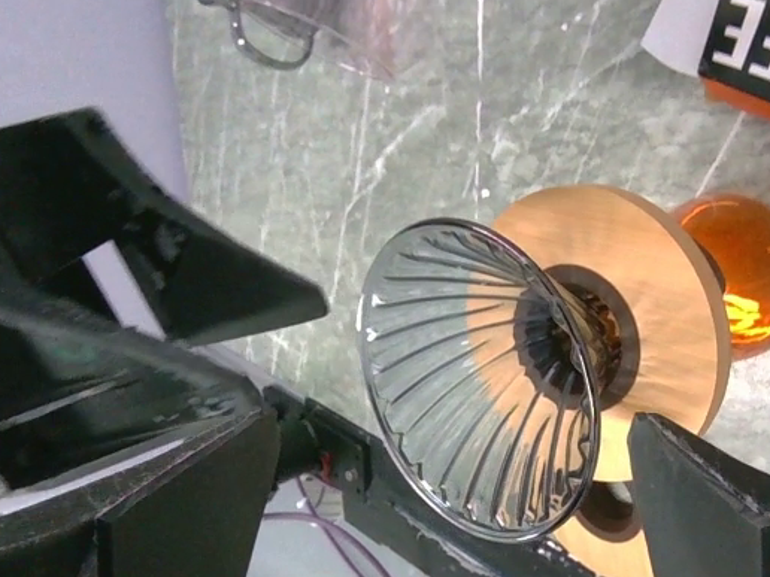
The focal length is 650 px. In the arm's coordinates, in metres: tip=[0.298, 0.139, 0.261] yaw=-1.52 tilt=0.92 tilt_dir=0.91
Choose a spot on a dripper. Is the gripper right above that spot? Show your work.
Dripper: at (476, 382)
Going straight down, the gripper lands at: (687, 325)
Error right in the picture ≈ -0.062 m
Error up in the picture ≈ -0.027 m
Picture right, in the arm's axes = (cos(yaw), sin(yaw)) = (cos(-1.52), sin(-1.52)) = (0.051, -0.999)
Picture up, in the arm's axes = (-sin(yaw), cos(yaw)) = (0.999, 0.051)
Move = error right · picture right + error up · picture up = -0.062 · (0.051, -0.999) + (-0.027) · (0.999, 0.051) = (-0.030, 0.061) m
Goal = tip + move = (0.298, 0.139) + (-0.030, 0.061) = (0.268, 0.200) m
Distance to move = √((-0.030)² + 0.061²) = 0.068 m
Lined up (within 0.02 m)? 0.068 ≥ 0.02, so no
